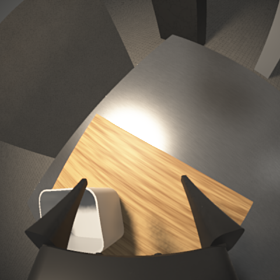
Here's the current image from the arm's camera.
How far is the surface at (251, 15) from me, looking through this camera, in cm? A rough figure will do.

110 centimeters

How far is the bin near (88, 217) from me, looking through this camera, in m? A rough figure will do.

0.28 meters

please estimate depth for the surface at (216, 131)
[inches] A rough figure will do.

11 inches

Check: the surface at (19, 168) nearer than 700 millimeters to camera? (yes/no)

no

